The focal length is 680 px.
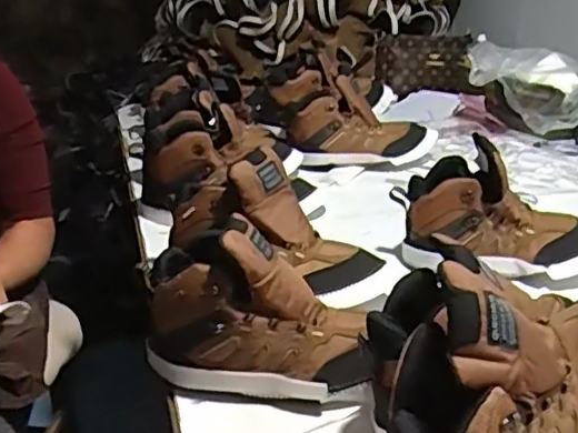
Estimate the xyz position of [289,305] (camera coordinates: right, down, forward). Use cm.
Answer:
(0.1, 8.6, 64.7)

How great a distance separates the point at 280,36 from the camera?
219.7cm

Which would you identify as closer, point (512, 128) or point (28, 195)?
point (28, 195)

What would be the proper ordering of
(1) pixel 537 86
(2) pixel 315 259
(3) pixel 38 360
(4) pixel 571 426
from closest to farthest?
(4) pixel 571 426 → (2) pixel 315 259 → (3) pixel 38 360 → (1) pixel 537 86

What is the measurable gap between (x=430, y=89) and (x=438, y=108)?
0.150m

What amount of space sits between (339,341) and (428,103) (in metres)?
1.115

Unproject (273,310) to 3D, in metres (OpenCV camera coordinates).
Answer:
(-0.014, 0.088, 0.634)

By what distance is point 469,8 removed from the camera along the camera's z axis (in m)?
2.627

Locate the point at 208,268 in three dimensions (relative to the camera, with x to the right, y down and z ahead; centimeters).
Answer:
(-7.6, 4.9, 63.5)

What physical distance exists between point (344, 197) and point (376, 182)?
9.2 cm

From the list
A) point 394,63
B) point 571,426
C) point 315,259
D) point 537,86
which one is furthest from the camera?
point 394,63

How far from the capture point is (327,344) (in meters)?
0.651

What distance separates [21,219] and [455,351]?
32.26 inches

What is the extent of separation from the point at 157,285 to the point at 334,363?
7.37 inches

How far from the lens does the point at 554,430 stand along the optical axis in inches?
19.66

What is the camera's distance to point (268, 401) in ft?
2.083

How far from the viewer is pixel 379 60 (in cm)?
179.3

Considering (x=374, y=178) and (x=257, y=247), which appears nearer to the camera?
(x=257, y=247)

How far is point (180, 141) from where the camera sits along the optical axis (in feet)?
3.274

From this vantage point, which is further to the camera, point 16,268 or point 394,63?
point 394,63

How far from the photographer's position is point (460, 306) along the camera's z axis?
462mm

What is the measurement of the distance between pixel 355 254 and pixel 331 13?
56.99 inches

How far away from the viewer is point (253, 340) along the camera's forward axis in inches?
24.81
